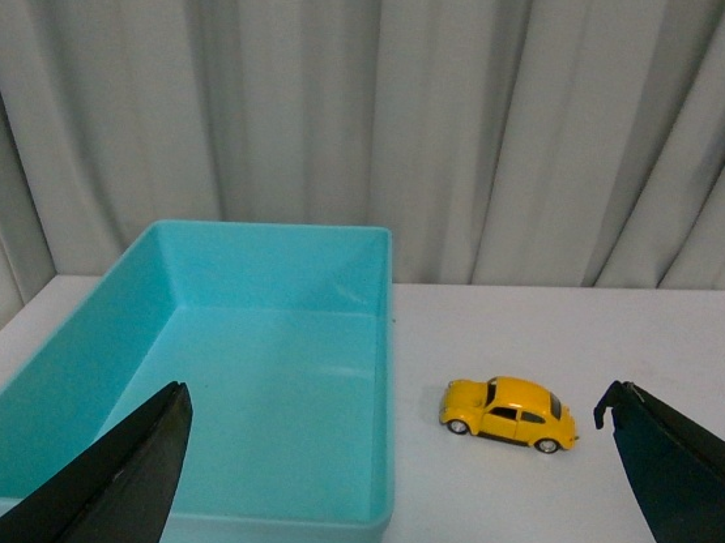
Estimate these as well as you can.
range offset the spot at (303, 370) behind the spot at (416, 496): 10.8 cm.
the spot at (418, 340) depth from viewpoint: 52.7 cm.
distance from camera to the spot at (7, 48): 46.9 cm.
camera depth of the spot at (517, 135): 51.0 cm.
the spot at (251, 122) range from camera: 51.2 cm.
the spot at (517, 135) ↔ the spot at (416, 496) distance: 34.3 cm.
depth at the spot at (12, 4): 44.5 cm.
